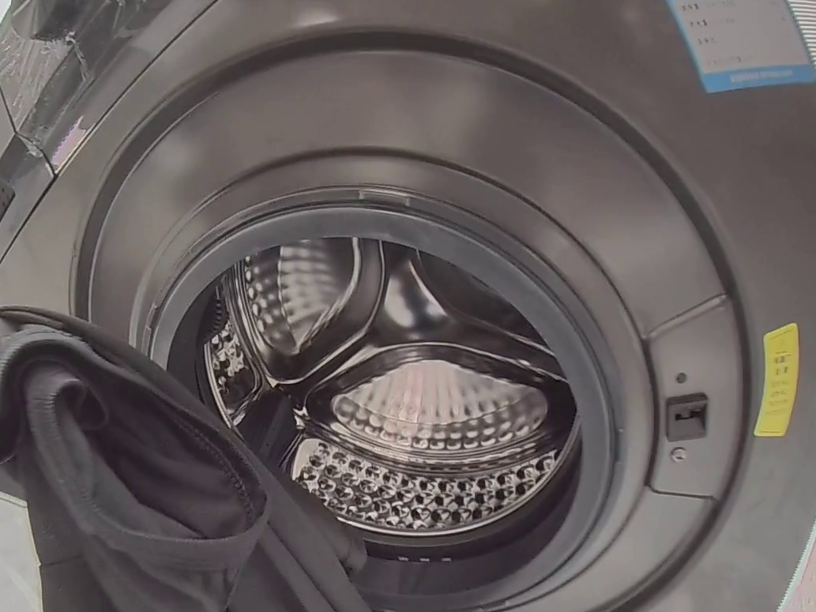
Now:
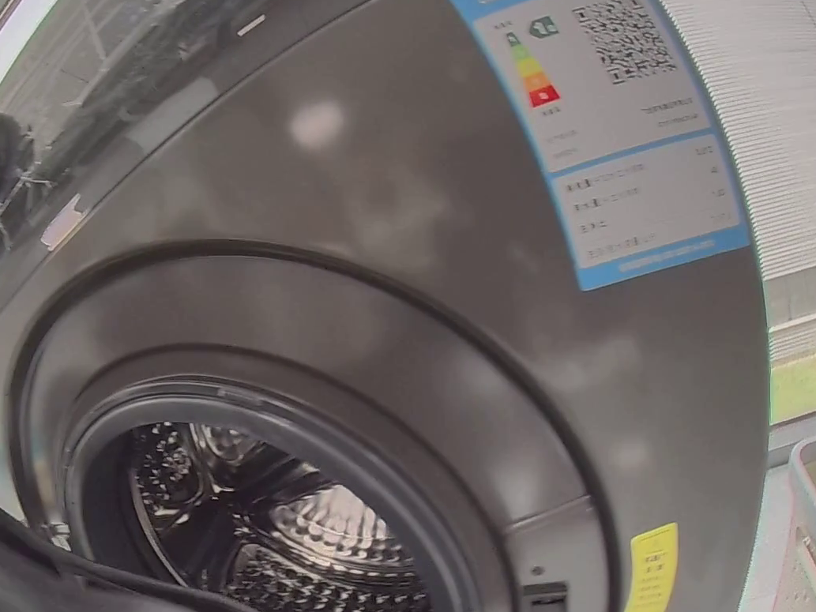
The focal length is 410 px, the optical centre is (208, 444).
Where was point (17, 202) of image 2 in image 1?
[101, 23]
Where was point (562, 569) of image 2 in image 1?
[702, 376]
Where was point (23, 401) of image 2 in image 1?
[95, 262]
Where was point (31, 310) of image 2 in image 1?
[112, 146]
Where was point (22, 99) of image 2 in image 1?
out of view
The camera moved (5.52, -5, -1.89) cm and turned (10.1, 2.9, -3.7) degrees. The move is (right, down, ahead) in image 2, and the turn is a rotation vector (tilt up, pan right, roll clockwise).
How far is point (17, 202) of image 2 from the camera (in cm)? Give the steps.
Match in image 1: (101, 23)
Lens distortion: too large to triangulate
Depth ≈ 19.2 cm
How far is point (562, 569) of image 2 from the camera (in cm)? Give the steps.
Match in image 1: (702, 376)
Lens distortion: too large to triangulate
Depth ≈ 13.8 cm
